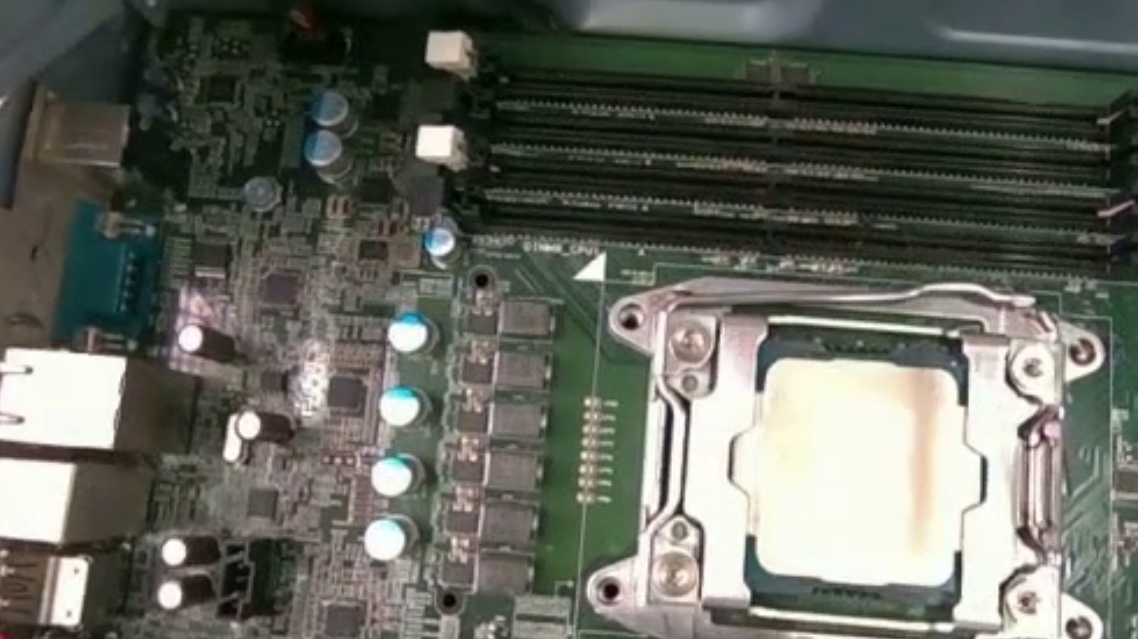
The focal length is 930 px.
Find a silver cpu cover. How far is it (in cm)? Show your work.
Location: (851, 503)
Opposite edges: (646, 467), (1062, 476)
Apparent span = √((1062 − 646)² + (476 − 467)²) = 416 px
Actual span ≈ 8.3 cm
Distance = focal length × actual span ÷ apparent span = 930 × 8.3 ÷ 416 = 18.6 cm
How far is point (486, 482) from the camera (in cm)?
18.5
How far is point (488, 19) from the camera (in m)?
0.20
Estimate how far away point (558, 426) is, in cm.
19.0
